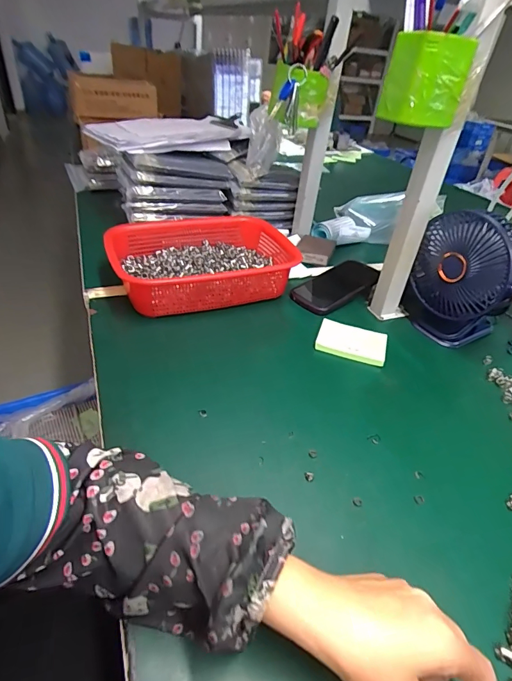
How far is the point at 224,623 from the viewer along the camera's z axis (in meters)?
0.226

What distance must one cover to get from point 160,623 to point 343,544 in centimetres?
16.0

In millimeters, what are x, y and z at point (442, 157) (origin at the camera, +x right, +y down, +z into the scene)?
(239, -236, 506)

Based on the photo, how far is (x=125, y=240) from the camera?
0.672 m

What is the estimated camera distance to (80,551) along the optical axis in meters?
0.256

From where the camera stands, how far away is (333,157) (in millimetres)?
1693

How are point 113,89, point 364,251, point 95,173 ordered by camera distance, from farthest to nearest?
point 113,89, point 95,173, point 364,251

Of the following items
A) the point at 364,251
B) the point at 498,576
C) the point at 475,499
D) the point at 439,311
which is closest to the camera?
the point at 498,576

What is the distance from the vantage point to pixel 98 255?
123.8 cm

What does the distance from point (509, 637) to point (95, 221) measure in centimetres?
123.5

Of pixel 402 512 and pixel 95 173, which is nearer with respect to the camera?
pixel 402 512

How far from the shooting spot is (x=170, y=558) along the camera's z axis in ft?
0.797

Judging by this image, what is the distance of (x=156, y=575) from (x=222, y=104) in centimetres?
203.0

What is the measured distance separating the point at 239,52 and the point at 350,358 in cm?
169.1

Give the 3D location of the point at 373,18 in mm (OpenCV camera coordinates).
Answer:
(209, -571, 698)

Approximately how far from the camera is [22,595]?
1.363 feet

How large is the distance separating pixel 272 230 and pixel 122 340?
34.9 cm

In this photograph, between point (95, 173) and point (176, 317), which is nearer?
point (176, 317)

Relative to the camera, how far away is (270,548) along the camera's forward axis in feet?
0.805

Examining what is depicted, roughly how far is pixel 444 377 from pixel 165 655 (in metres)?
0.460

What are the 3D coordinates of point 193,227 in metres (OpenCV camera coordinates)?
(-0.115, -0.207, 0.721)

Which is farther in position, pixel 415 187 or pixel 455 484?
pixel 415 187

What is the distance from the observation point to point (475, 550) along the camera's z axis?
1.156 ft
